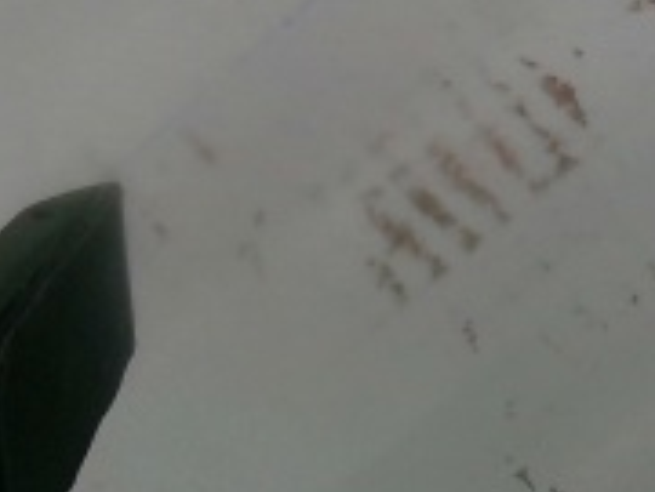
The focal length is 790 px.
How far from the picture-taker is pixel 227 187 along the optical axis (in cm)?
20.4

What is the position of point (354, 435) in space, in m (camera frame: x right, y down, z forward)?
(0.007, 0.051, 0.219)

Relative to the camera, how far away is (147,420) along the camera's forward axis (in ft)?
0.709

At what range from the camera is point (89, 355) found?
0.089 metres

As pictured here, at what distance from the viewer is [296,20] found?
0.642ft

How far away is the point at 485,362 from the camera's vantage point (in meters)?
0.217

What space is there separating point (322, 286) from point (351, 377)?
0.026 meters

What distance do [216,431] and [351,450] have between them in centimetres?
3.7

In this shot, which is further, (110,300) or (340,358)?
(340,358)

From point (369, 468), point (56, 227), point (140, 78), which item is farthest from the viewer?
point (369, 468)

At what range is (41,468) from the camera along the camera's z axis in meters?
0.078

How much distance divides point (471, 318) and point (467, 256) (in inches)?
0.67

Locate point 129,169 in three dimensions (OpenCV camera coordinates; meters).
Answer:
(-0.051, -0.020, 0.202)

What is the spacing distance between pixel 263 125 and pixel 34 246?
122 millimetres

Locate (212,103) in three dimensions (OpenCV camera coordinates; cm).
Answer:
(-2.9, -3.6, 19.9)

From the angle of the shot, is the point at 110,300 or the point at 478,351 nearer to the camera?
the point at 110,300

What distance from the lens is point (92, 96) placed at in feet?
0.649

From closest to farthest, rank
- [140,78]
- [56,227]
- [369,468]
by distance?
1. [56,227]
2. [140,78]
3. [369,468]

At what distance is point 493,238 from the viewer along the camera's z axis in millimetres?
210

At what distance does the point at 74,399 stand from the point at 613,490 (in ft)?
0.605

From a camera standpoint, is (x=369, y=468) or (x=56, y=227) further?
(x=369, y=468)

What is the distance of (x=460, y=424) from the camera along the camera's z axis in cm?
22.0
